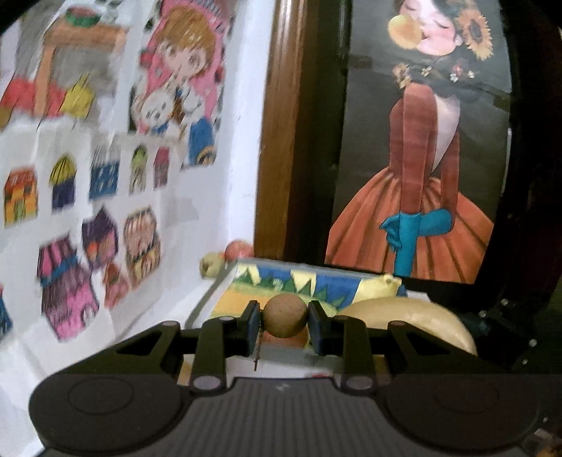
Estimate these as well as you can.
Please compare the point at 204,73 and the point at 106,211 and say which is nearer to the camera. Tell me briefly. That would be the point at 106,211.
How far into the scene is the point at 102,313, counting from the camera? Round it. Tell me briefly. 10 inches from the camera.
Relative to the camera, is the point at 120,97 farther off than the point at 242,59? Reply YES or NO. NO.
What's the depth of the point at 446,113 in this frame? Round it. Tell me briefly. It's roughly 25 inches from the lens.
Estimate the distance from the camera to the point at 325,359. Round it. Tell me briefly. Its depth is about 12 inches.
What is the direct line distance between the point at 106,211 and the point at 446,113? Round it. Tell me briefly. Somewhere around 35 inches.
